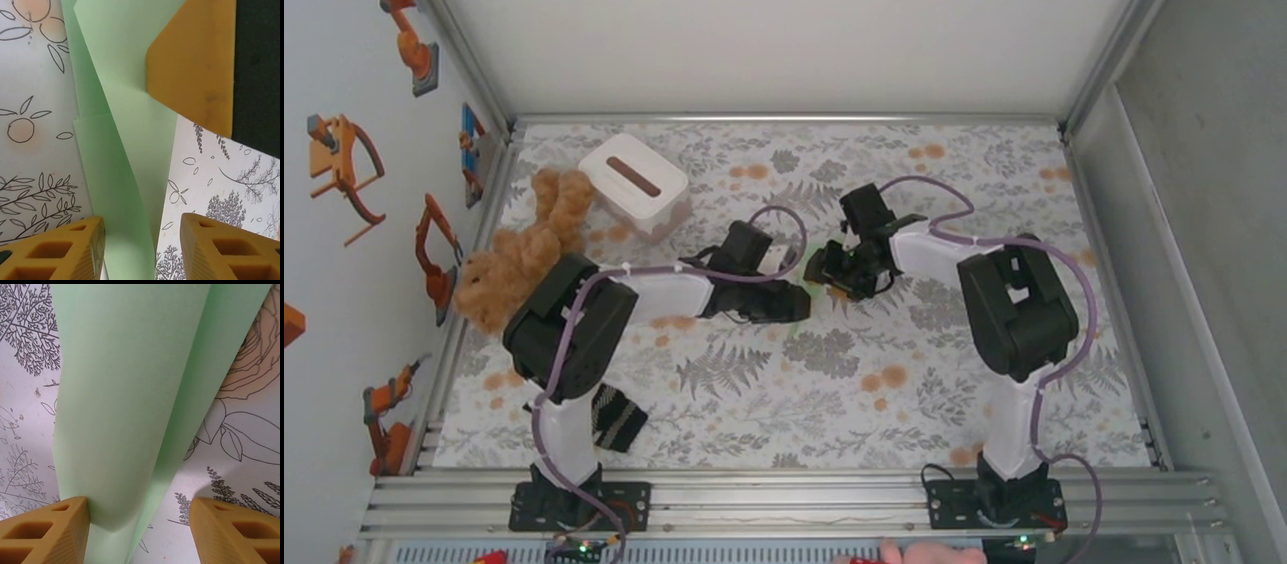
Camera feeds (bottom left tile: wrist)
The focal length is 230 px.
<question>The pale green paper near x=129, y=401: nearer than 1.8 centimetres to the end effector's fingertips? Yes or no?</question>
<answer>no</answer>
